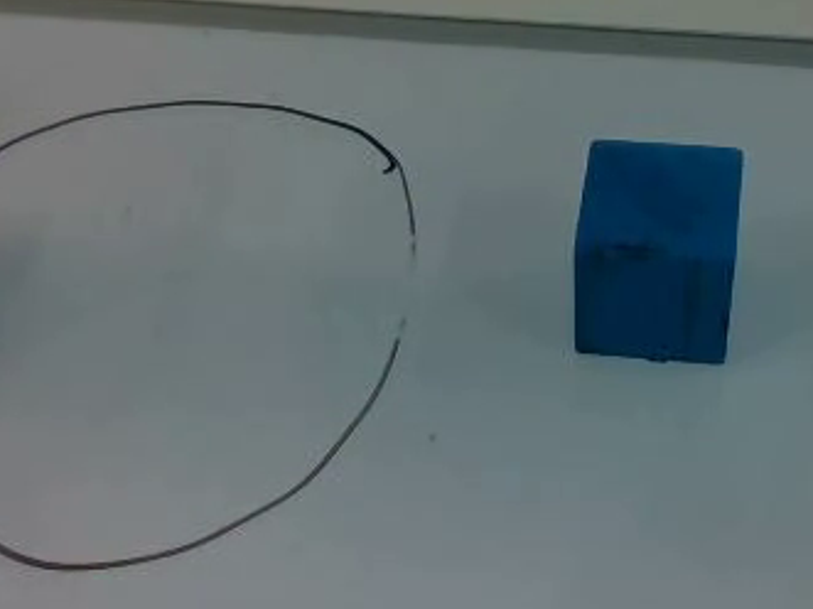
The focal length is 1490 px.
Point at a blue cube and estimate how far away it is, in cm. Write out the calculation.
Pixel: (661, 205)
Edge pixels: (648, 357), (663, 144)
Apparent size = √((663 - 648)² + (357 - 144)²) = 214 px
Actual size ≈ 6.8 cm
Distance from the camera = focal length · actual size / apparent size = 1490 · 6.8 / 214 = 47.3 cm
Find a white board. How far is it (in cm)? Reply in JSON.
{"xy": [175, 293], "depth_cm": 50.7}
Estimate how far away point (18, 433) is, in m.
0.47
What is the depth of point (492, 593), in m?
0.43
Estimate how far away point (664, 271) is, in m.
0.45
